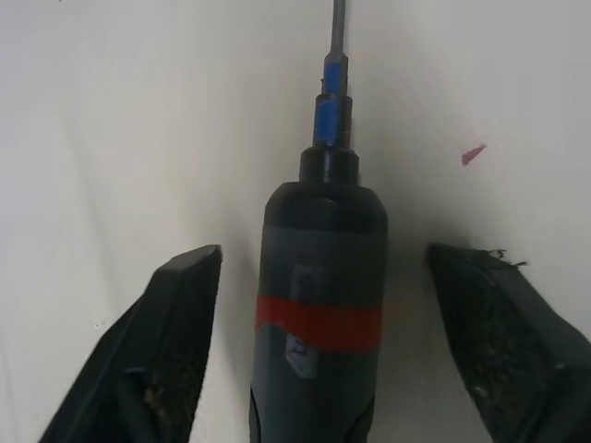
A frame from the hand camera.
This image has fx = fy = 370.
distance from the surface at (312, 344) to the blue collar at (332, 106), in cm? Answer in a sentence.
The 3D distance between the surface at (312, 344) and the blue collar at (332, 106) comes to 6.2cm.
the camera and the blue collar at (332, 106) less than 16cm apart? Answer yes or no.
Yes
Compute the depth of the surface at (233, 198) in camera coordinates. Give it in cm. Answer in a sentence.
The distance from the camera to the surface at (233, 198) is 12.8cm.
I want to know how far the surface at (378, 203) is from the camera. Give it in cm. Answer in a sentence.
From the viewpoint of this photo, the surface at (378, 203) is 9.2cm away.
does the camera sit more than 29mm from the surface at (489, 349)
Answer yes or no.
Yes
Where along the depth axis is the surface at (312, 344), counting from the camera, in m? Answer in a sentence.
Relative to the camera, the surface at (312, 344) sits at a depth of 0.082m.
